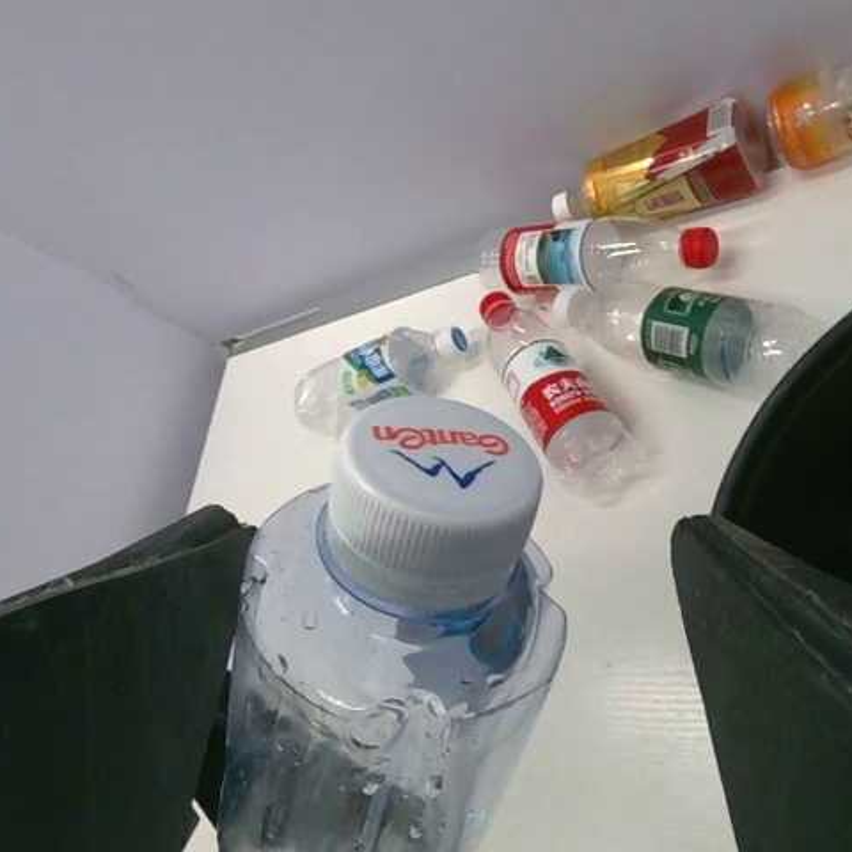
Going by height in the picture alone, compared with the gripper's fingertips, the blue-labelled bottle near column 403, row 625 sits lower.
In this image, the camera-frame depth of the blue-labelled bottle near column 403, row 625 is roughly 13 cm.
